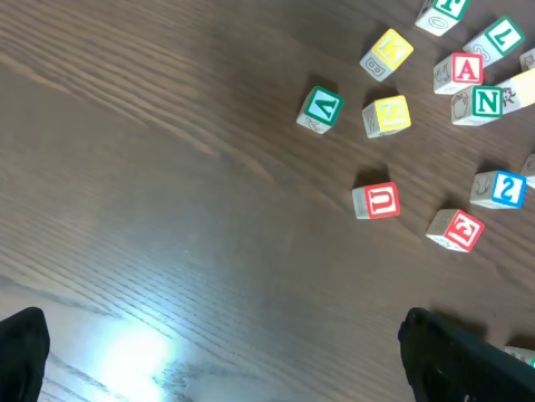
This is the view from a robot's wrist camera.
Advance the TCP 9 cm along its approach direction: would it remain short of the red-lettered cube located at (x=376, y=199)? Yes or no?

Yes

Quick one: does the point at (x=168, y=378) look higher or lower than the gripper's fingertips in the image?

Lower

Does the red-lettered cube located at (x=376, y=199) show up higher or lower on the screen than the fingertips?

Higher

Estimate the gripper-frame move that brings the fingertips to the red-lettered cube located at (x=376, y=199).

141 mm right, 71 mm down, 227 mm forward

